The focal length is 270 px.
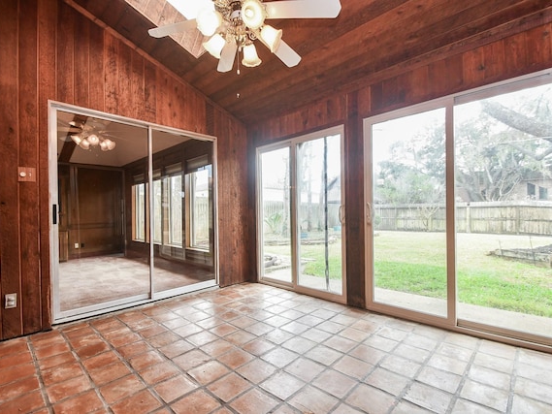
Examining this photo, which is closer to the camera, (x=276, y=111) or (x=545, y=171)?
(x=545, y=171)

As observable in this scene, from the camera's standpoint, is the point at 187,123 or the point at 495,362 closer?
the point at 495,362

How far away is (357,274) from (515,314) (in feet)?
4.67

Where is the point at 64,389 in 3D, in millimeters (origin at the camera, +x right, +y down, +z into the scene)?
(-1370, 1184, 1771)

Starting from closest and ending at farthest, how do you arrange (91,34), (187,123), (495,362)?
(495,362), (91,34), (187,123)

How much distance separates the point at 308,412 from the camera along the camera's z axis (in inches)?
59.7

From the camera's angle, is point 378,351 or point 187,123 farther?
point 187,123

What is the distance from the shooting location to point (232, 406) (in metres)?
1.58

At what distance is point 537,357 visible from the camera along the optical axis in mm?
2005

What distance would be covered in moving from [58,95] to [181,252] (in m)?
3.10

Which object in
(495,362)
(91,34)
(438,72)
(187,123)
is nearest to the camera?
(495,362)

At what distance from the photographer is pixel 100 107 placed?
9.97 feet

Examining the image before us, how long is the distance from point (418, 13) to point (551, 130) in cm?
143

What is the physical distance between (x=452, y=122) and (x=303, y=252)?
7.68 ft

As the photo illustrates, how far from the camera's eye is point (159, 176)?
4396 millimetres

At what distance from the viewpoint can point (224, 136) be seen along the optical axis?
13.7 feet

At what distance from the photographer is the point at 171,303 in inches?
134

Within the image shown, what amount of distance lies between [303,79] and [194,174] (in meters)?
2.43

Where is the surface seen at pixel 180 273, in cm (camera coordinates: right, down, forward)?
(-162, 114, 462)

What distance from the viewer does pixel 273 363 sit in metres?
2.02

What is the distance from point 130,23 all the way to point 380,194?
10.9 feet

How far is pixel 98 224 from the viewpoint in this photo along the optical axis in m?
6.16

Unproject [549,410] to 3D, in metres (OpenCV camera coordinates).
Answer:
(1.54, 1.15, 1.48)
